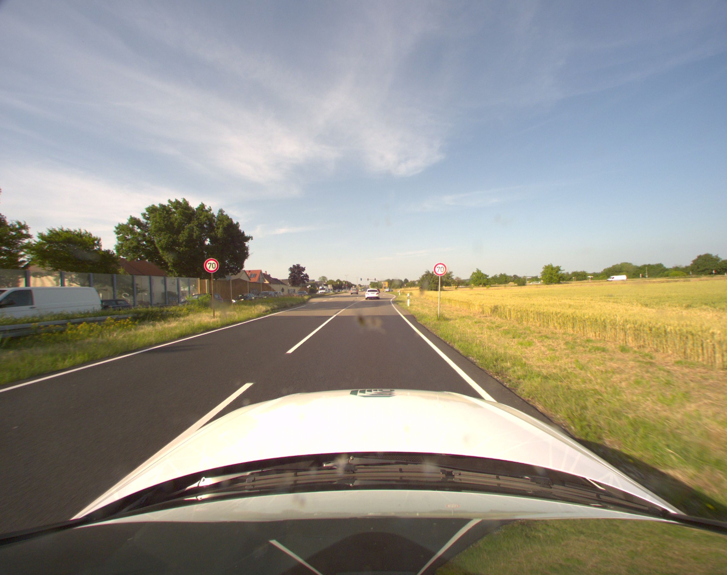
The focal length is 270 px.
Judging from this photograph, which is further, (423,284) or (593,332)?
(423,284)

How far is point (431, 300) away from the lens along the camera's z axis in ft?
106

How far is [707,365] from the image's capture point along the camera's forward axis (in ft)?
17.2

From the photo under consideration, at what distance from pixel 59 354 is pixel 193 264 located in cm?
3563

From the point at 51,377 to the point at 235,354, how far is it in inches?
116

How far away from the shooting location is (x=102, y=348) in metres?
6.58

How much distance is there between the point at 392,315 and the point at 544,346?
9.11 m

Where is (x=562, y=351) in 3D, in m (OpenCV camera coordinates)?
(4.19, 1.40, 5.87)

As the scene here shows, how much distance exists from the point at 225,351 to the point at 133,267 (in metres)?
61.6

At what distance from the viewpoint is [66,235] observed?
23.6m

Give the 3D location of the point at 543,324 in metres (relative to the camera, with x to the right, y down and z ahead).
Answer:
(6.73, 1.48, 10.47)

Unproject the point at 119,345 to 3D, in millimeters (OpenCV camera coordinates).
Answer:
(-6383, 1504, 6963)

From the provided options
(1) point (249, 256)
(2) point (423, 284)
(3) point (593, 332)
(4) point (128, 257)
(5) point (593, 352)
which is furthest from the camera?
(2) point (423, 284)

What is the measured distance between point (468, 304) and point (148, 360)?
1708 centimetres

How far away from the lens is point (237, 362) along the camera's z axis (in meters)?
5.72

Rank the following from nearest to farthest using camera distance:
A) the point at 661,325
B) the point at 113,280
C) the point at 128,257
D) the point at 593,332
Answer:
the point at 661,325 → the point at 593,332 → the point at 113,280 → the point at 128,257

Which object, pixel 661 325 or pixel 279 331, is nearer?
pixel 661 325

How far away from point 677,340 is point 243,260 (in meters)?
48.6

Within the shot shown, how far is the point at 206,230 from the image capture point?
38.2 m

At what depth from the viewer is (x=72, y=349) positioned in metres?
6.44

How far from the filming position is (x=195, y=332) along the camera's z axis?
957 cm

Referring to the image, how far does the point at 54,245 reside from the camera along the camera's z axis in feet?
74.1

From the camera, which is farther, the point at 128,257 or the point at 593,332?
the point at 128,257
